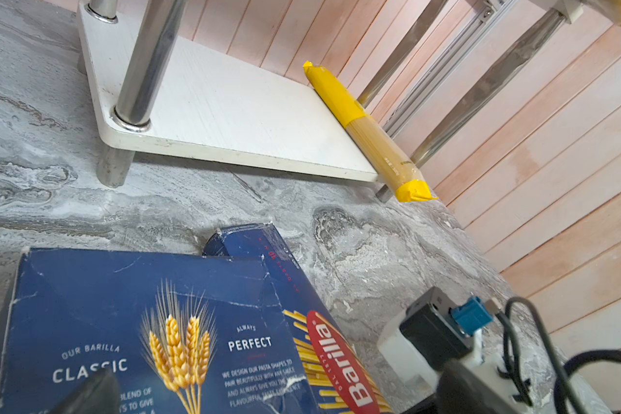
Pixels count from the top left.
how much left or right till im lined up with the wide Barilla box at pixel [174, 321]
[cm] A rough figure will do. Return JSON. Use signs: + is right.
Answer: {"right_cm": -5}
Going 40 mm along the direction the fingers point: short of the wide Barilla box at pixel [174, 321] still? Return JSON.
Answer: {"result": true}
